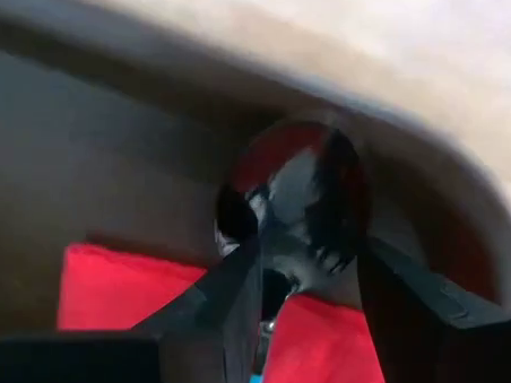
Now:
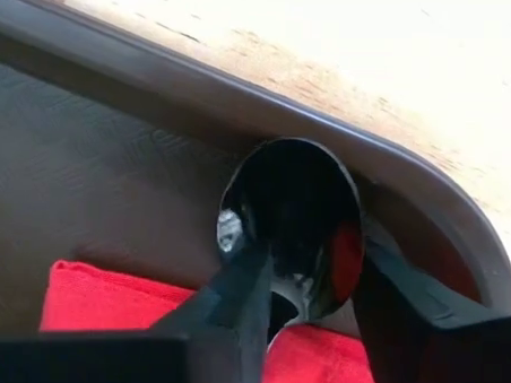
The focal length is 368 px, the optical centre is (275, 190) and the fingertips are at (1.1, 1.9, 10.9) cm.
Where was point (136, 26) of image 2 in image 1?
[135, 7]
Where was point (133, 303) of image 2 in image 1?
[146, 285]
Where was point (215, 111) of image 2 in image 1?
[218, 89]
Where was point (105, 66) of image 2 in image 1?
[108, 50]
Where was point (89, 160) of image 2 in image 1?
[95, 147]
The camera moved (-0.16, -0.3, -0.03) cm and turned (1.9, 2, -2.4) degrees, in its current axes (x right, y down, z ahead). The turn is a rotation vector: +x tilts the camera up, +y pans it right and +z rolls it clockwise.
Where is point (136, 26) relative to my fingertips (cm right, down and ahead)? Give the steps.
In image 1: (135, 7)
Lens distortion: small
With the camera's turn undone = (135, 7) rotated by (-1.9, -2, 2.4) degrees = (130, 14)
Disparity in y = 14 − 26 = -12 px
Pixels from centre = 14 − 190 = -176 px
Depth = (focal length × move down − pixels from centre × move ahead) ÷ disparity = (368 × (-0.3) − (-176) × (-0.03)) ÷ (-12) = (-110.4 − 5.28) ÷ (-12) = -115.68 ÷ (-12) = 9.6 cm
Right of the camera = (x − centre x) × depth ÷ focal length = (136 − 275) × 9.6 ÷ 368 = -3.6 cm
Down from the camera = (y − centre y) × depth ÷ focal length = (26 − 190) × 9.6 ÷ 368 = -4.3 cm
From the fingertips = (right, down, depth) − fingertips = (-3.6, -4.3, 9.6) − (1.1, 1.9, 10.9) = (-4.7, -6.2, -1.3) cm
Between the fingers? no
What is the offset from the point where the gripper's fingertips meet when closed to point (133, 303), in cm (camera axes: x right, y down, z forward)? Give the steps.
In image 1: (146, 285)
Lens distortion: small
With the camera's turn undone = (146, 285) rotated by (-1.9, -2, 2.4) degrees = (126, 294)
Disparity in y = 294 − 303 = -9 px, too small to triangulate
Depth ≈ 11.6 cm
Right of the camera = (x − centre x) × depth ÷ focal length = (133 − 275) × 11.6 ÷ 368 = -4.5 cm
Down from the camera = (y − centre y) × depth ÷ focal length = (303 − 190) × 11.6 ÷ 368 = 3.6 cm
From the fingertips = (right, down, depth) − fingertips = (-4.5, 3.6, 11.6) − (1.1, 1.9, 10.9) = (-5.6, 1.7, 0.7) cm
Between the fingers? no
